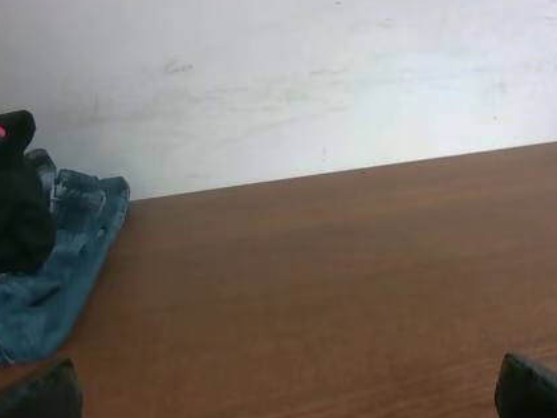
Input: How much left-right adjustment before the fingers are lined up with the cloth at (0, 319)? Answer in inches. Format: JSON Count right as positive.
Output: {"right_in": -8.8}
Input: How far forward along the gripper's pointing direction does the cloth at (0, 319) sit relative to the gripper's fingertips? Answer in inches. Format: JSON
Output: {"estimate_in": 7.5}
